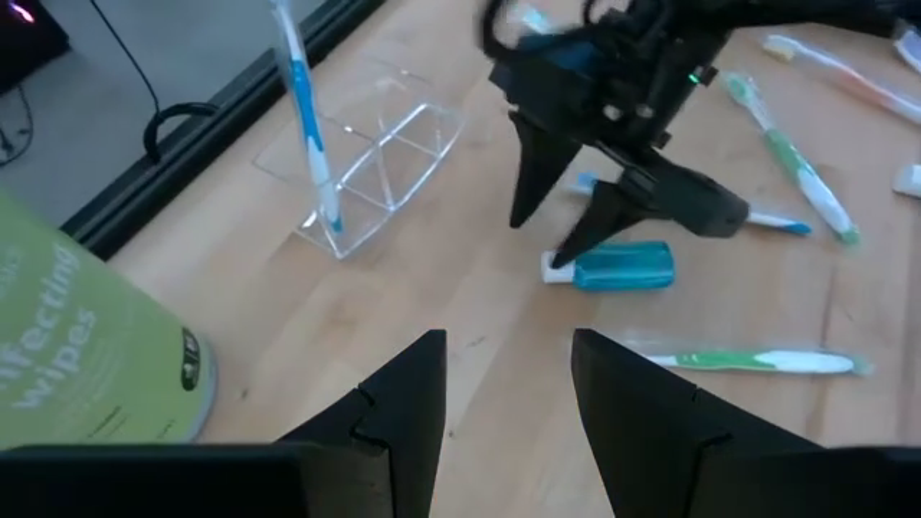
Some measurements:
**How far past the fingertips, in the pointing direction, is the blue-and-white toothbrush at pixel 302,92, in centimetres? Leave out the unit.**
22.7

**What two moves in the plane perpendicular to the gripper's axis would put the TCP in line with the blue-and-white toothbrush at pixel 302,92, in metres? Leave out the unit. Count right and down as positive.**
[-0.117, -0.057]

